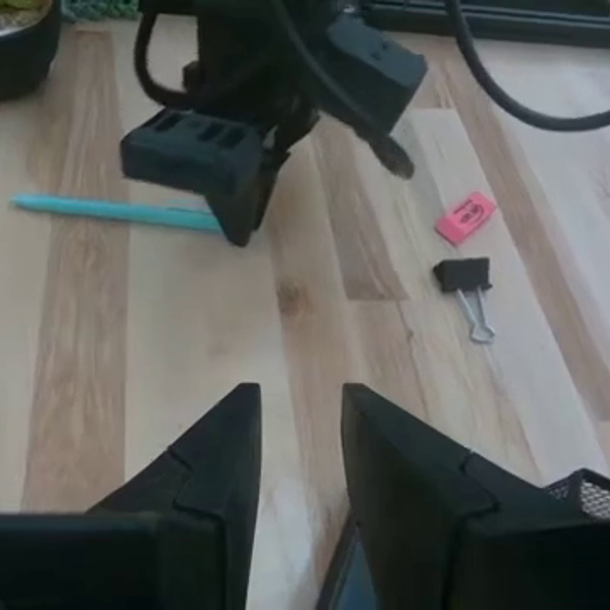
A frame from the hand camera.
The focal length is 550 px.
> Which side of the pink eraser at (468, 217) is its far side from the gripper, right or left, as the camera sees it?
right
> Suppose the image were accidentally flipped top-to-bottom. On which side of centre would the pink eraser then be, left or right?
right
